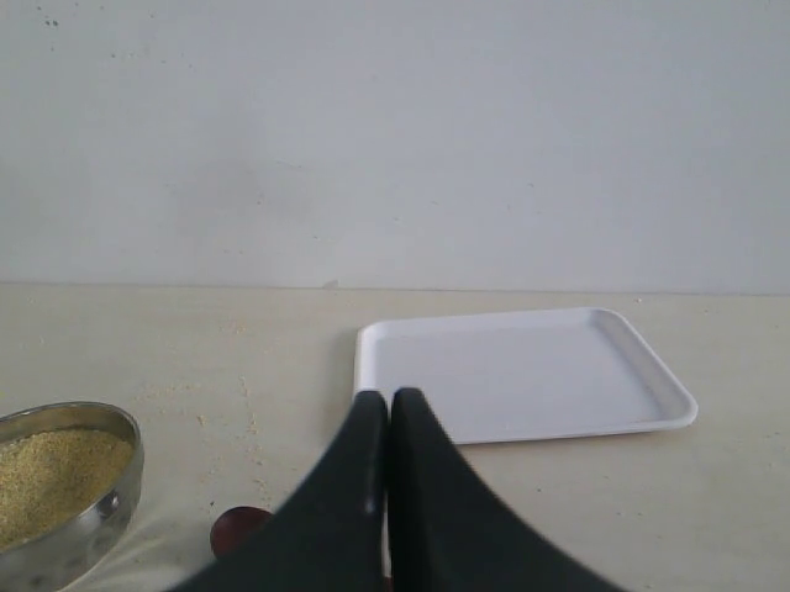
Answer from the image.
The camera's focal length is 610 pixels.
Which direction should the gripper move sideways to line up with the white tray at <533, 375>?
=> right
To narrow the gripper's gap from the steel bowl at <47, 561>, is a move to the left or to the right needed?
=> left
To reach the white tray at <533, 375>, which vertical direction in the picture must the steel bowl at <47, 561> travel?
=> up
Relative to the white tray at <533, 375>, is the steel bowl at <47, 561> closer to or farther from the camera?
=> closer
